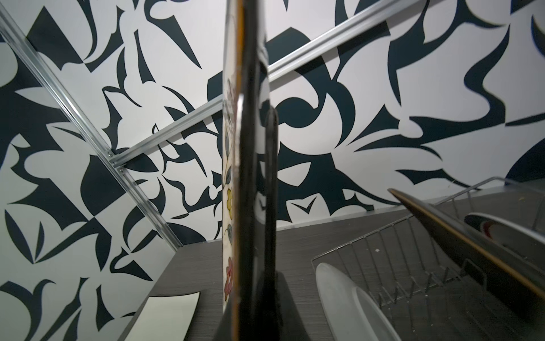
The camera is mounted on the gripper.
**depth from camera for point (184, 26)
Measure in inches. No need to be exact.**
17in

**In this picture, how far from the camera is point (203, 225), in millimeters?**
756mm

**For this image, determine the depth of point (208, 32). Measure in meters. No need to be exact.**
0.44m

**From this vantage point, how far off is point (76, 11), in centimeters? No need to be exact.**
49cm

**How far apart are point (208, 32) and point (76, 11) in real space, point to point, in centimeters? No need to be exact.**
36cm

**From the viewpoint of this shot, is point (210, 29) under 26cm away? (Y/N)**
N

